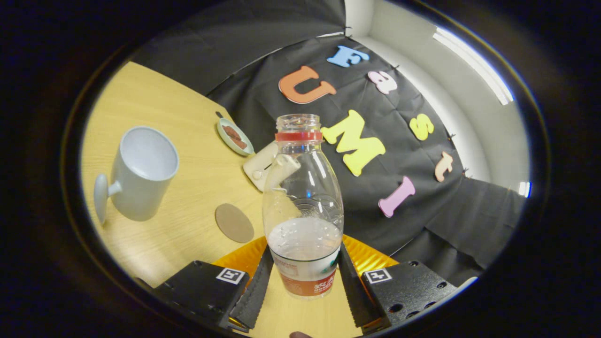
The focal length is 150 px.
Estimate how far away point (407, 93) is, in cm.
84.7
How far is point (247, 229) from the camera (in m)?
0.30
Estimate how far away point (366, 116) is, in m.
0.84
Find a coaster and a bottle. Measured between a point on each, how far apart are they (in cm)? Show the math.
Coaster: at (232, 221), depth ≈ 28.4 cm
Bottle: at (303, 212), depth ≈ 9.3 cm
Offset across the image ≈ 17.3 cm
Depth offset = 28.4 − 9.3 = 19.1 cm
Total distance = √(offset across the image² + depth offset²) = √(17.3² + 19.1²) = 25.8 cm
